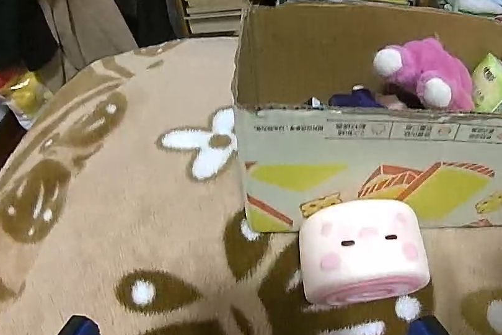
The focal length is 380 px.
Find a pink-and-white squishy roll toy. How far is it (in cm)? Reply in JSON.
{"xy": [362, 250], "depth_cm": 20.8}
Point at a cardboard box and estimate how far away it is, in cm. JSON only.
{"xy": [408, 185], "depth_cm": 22.6}
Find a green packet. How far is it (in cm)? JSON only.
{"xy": [498, 86], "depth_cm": 25.8}
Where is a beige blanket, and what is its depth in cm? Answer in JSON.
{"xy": [136, 241], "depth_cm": 28.2}
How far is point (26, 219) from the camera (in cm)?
32.5
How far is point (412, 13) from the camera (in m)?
0.267
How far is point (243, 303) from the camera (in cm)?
24.7
